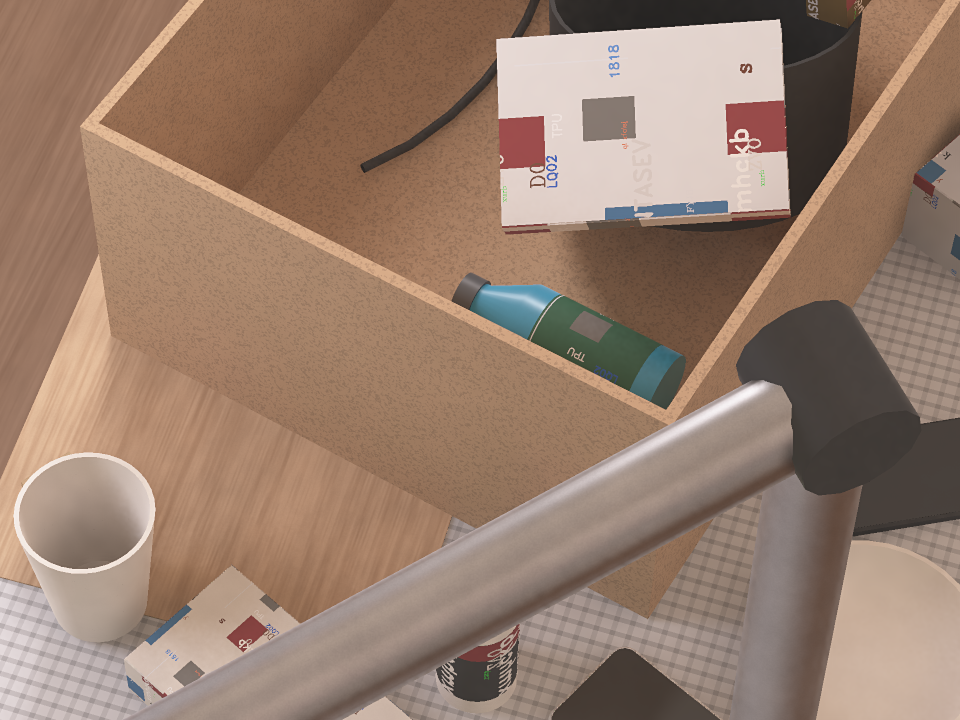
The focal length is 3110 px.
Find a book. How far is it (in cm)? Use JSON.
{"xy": [642, 127], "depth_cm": 188.5}
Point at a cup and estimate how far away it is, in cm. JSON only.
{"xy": [88, 533], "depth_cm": 189.9}
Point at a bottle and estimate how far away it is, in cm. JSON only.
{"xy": [578, 336], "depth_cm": 195.4}
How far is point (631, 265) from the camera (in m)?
2.053
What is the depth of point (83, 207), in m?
2.994
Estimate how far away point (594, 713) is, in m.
1.865
